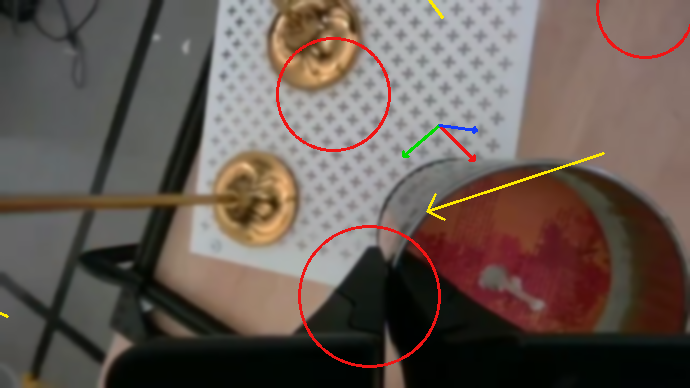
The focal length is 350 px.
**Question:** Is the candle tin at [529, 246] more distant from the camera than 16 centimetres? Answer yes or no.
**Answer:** No.

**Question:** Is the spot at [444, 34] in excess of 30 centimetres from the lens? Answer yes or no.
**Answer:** No.

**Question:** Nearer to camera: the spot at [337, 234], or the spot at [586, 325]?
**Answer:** Looks like the spot at [586, 325].

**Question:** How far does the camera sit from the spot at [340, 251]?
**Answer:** 23 centimetres.

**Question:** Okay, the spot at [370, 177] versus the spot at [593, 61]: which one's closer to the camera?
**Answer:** I'd say the spot at [370, 177].

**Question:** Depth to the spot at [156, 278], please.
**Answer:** It's roughly 45 centimetres from the lens.

